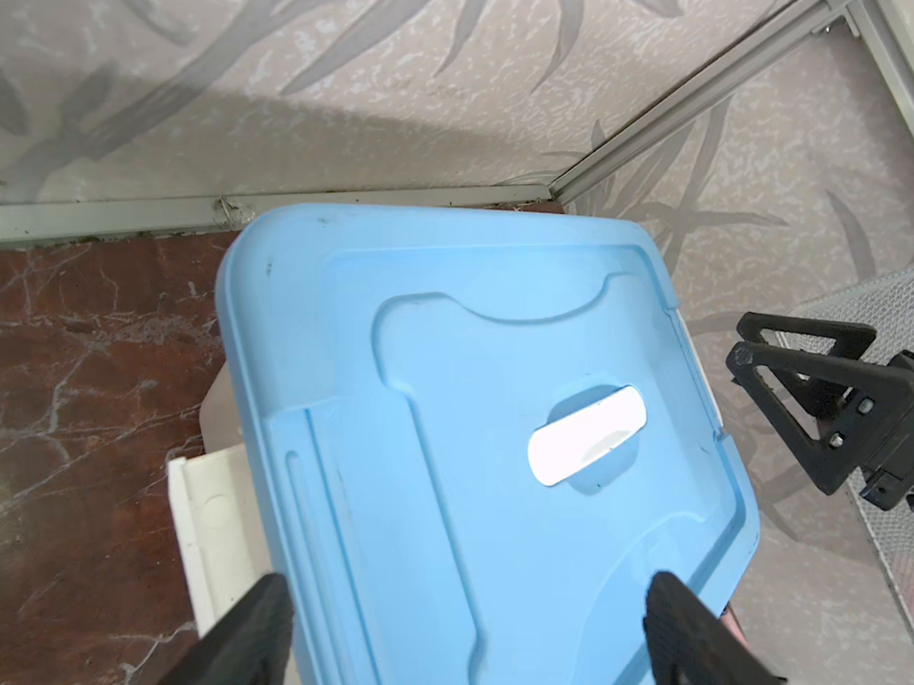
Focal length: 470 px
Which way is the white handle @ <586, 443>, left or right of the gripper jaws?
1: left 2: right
2
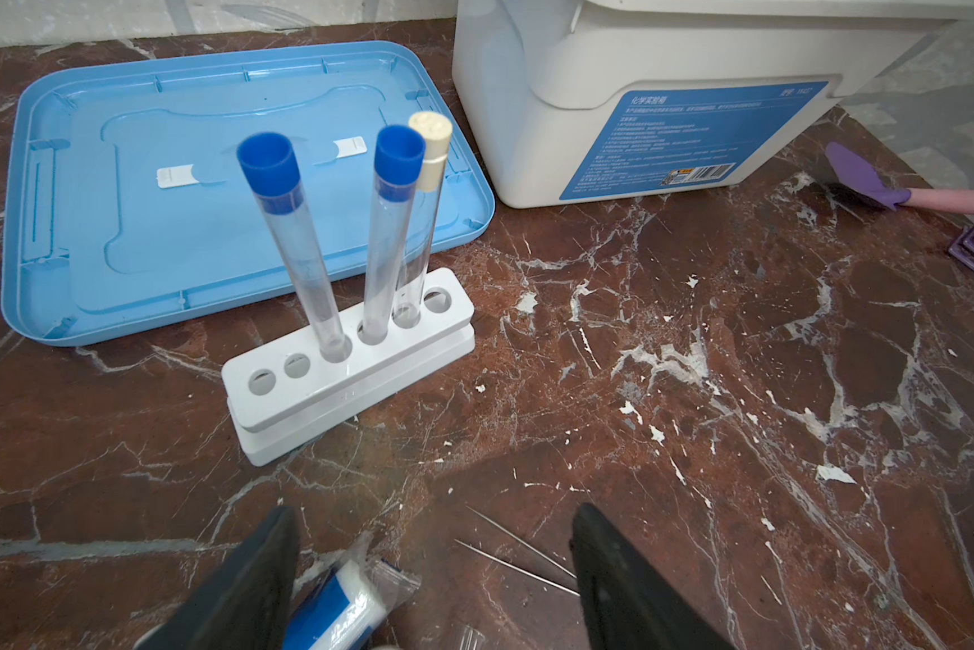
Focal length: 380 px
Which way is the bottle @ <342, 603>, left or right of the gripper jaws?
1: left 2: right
1
